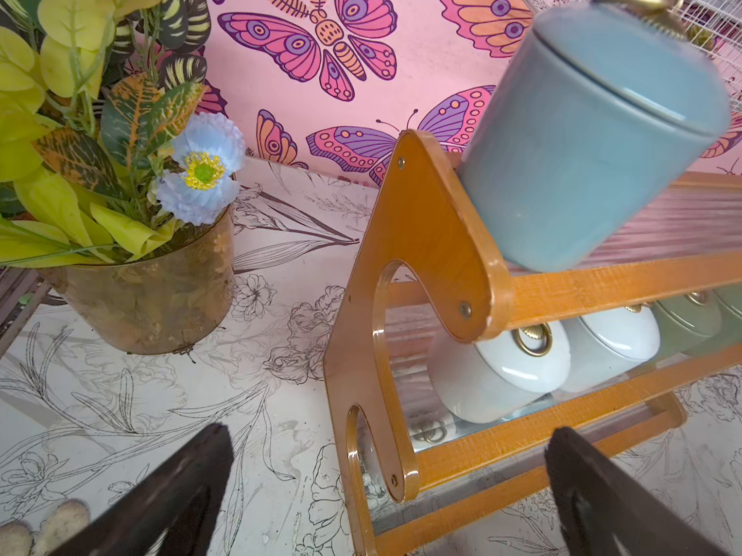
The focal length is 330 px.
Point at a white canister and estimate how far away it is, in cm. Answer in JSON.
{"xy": [489, 377], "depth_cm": 19.8}
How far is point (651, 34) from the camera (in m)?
0.102
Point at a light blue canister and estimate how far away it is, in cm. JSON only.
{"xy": [609, 109], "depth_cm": 9.9}
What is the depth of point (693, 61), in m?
0.101
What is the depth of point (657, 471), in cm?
44.5
